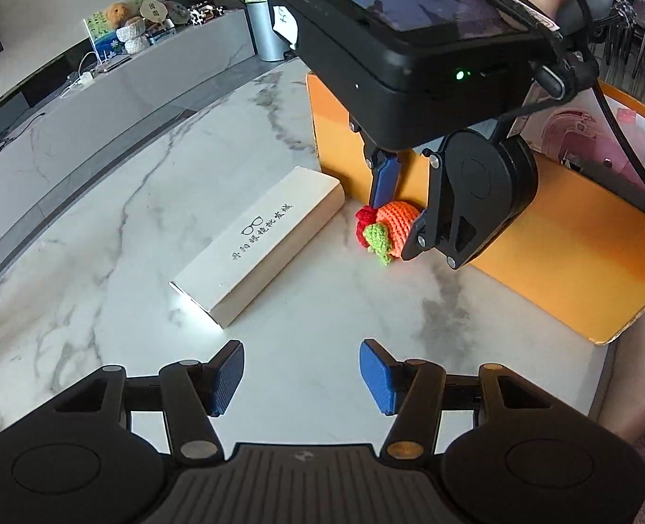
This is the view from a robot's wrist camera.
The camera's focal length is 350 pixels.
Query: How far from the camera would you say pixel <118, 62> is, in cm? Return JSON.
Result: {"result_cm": 127.5}
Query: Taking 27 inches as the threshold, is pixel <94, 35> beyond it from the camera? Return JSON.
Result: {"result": true}
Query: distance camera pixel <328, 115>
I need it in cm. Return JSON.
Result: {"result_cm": 26.5}
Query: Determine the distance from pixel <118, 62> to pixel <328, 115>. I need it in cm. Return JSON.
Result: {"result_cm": 163.3}
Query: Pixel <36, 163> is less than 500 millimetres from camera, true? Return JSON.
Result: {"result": false}
